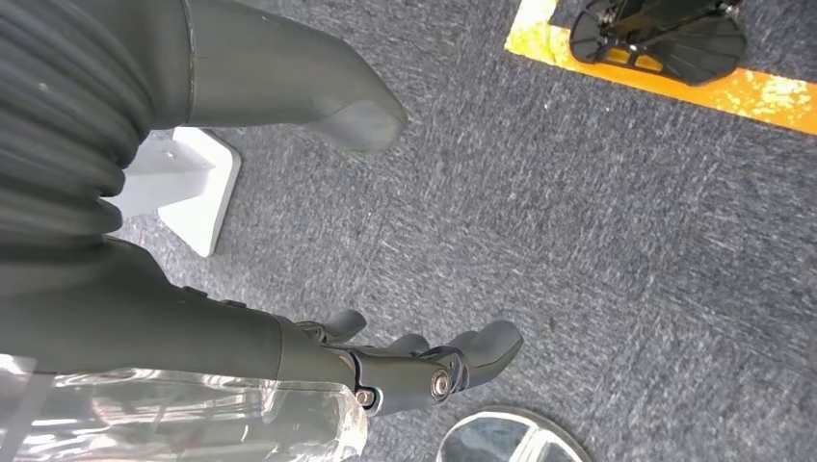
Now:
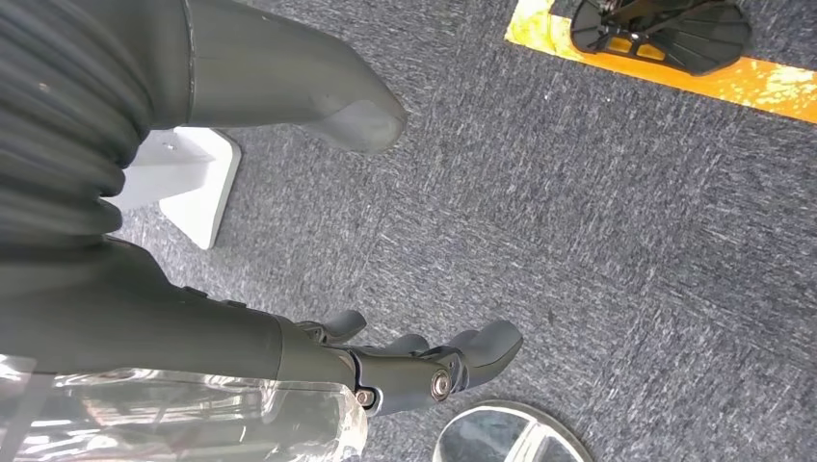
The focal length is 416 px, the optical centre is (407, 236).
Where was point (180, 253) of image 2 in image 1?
[179, 260]
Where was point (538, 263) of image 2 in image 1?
[538, 270]
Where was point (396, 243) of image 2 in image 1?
[397, 250]
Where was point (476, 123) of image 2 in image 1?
[476, 132]
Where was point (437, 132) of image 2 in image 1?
[438, 140]
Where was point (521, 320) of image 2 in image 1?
[522, 326]
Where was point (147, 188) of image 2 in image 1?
[146, 195]
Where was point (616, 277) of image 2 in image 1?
[616, 284]
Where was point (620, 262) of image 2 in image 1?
[620, 269]
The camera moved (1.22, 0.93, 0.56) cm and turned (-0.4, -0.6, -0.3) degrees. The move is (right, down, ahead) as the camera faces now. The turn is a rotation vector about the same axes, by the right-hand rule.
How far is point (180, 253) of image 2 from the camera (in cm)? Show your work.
Same point in image 1: (179, 260)
Lens distortion: small
Corrected for the turn = (179, 260) rotated by (0.4, 0.6, 0.3) degrees = (185, 256)
Disparity in x = 185 - 180 = 5 px, too small to triangulate
Estimated depth ≈ 127.5 cm
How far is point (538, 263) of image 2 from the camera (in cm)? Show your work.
Same point in image 1: (538, 270)
Lens distortion: small
Corrected for the turn = (538, 270) rotated by (0.4, 0.6, 0.3) degrees = (543, 268)
Disparity in x = 543 - 538 = 5 px, too small to triangulate
Estimated depth ≈ 75.6 cm
